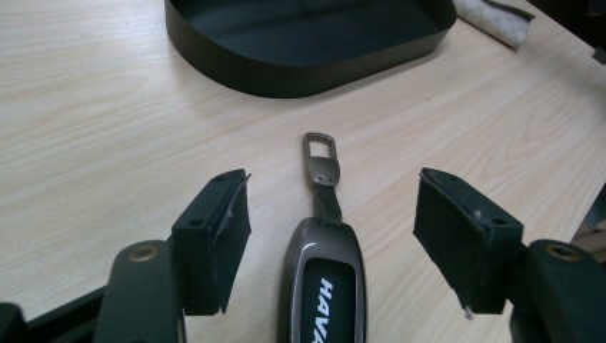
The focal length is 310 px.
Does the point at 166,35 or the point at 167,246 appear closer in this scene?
the point at 167,246

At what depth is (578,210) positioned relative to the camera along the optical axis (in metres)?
0.245

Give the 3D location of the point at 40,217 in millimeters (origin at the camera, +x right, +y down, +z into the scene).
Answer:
(-118, 21, 138)

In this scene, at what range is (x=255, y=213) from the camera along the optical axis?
168 mm

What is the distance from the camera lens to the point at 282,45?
0.250 meters

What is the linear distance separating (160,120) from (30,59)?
0.083 metres

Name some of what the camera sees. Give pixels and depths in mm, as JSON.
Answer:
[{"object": "table", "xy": [92, 122], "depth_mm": 169}, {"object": "car key fob", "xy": [323, 282], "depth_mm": 140}]

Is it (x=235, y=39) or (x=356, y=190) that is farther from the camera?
(x=235, y=39)

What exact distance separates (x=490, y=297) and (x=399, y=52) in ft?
0.761

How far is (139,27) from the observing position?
0.217 m

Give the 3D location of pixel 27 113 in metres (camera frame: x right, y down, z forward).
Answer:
(-0.145, -0.031, 0.162)

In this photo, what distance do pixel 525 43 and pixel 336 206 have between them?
1.300ft

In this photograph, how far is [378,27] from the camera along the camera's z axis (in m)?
0.306

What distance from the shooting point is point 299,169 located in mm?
192

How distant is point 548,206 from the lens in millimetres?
238

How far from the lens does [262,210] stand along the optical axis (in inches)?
6.70

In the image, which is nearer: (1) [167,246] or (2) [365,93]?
(1) [167,246]

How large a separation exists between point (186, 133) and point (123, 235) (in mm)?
67
